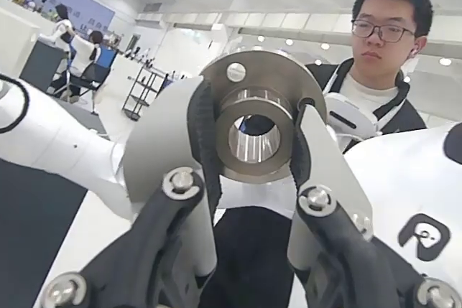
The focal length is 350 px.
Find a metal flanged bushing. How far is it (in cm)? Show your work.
Pixel: (259, 82)
Opposite edges: (255, 51), (281, 178)
Span in pixels = √((281 - 255)² + (178 - 51)²) = 130 px
Actual span ≈ 5.2 cm
Depth = focal length × actual span / span in pixels = 350 × 5.2 / 130 = 14.0 cm
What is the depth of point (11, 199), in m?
1.034
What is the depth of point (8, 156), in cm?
46.7
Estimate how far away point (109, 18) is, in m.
6.740
